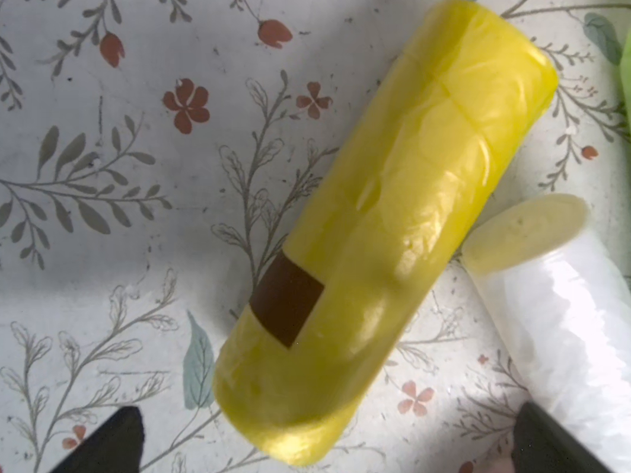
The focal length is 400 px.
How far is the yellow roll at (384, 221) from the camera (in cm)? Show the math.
Real size ≈ 12.5 cm
Endpoints: (247, 439), (510, 23)
Size in pixels = √((510 - 247)² + (439 - 23)²) = 492 px
Distance = focal length · real size / size in pixels = 400 · 12.5 / 492 = 10.2 cm
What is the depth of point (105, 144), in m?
0.14
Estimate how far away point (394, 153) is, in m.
0.10
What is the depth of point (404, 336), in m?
0.15
